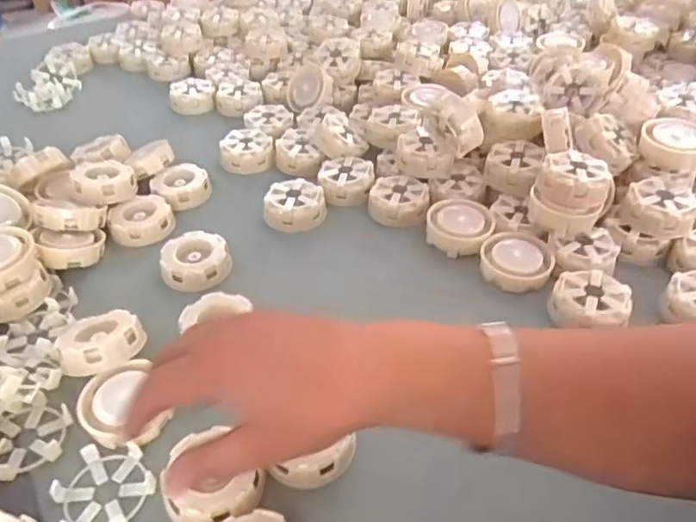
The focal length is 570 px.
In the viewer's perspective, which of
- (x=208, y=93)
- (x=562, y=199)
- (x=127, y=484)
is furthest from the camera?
(x=208, y=93)

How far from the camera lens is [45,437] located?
38.7cm

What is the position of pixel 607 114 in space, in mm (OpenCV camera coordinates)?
(257, -146, 561)

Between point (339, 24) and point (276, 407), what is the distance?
2.210 feet

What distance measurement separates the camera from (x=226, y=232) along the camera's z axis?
1.902 ft

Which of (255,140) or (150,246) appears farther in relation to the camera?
(255,140)

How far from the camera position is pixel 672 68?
0.75m

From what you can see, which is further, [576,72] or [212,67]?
[212,67]

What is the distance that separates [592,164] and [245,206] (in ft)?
1.11

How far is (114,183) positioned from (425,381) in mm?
394

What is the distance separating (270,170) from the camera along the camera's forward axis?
2.057 ft

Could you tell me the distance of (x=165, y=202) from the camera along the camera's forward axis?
1.827 feet

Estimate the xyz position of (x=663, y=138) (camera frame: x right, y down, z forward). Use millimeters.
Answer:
(294, -114, 526)

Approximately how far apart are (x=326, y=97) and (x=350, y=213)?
0.20m

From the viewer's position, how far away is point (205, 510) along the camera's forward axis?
338mm

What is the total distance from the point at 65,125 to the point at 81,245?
0.28m

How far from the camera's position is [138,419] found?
30.4 cm

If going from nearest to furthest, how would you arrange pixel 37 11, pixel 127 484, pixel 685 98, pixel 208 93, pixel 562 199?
pixel 127 484, pixel 562 199, pixel 685 98, pixel 208 93, pixel 37 11

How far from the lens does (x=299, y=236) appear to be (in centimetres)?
56.7

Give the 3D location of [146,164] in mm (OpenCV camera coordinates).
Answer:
(-210, -100, 588)

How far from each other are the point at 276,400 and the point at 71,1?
2.51m

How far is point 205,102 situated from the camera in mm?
720

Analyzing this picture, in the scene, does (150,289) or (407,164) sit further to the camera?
(407,164)
